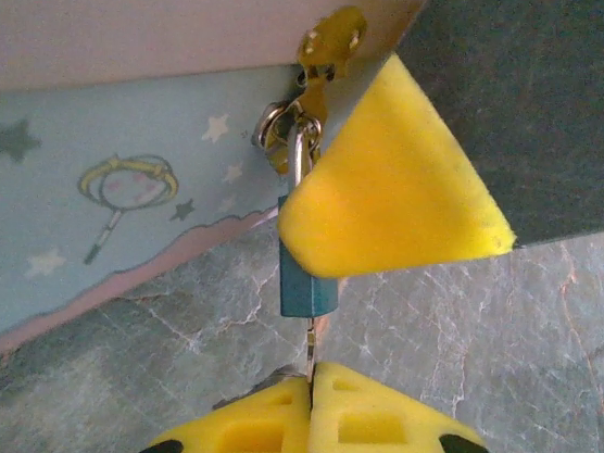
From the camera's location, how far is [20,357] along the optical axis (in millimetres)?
121

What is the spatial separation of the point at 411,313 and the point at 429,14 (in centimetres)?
17.5

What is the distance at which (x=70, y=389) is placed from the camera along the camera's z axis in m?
0.12

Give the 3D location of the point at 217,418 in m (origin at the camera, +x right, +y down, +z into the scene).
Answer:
(-0.014, 0.031, 0.068)

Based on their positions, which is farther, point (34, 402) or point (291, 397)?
point (34, 402)

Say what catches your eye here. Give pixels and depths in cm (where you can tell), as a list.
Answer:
- teal padlock (309, 284): 8.9 cm
- key (310, 349)

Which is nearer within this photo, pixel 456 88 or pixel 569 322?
pixel 456 88

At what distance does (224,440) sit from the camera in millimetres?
65

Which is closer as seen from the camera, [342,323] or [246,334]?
[246,334]

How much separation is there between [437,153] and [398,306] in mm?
160

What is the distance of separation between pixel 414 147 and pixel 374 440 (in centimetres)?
4.6

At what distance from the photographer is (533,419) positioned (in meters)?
0.23

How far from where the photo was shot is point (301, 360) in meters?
0.17

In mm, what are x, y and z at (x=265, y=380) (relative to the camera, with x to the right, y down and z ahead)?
(-13, 57, 158)

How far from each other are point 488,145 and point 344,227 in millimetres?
27

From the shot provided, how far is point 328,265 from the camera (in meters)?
0.08

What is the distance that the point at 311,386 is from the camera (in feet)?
0.26

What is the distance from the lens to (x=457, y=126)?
2.45 inches
